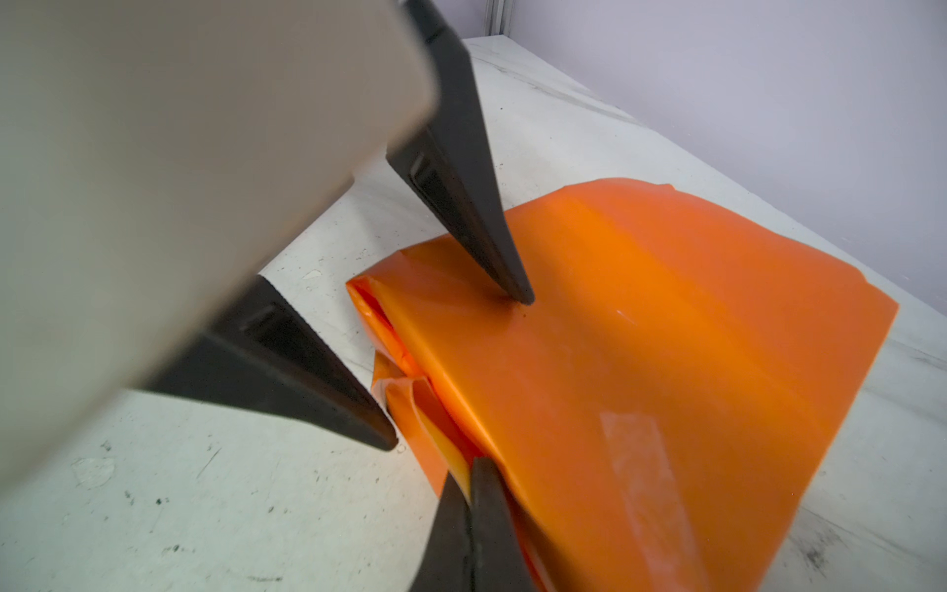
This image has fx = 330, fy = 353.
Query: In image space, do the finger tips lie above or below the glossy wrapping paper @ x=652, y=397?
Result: below
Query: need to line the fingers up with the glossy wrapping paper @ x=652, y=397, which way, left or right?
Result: right
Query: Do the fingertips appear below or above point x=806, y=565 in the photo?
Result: above
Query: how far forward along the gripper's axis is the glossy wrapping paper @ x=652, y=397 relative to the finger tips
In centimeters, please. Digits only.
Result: 2.5
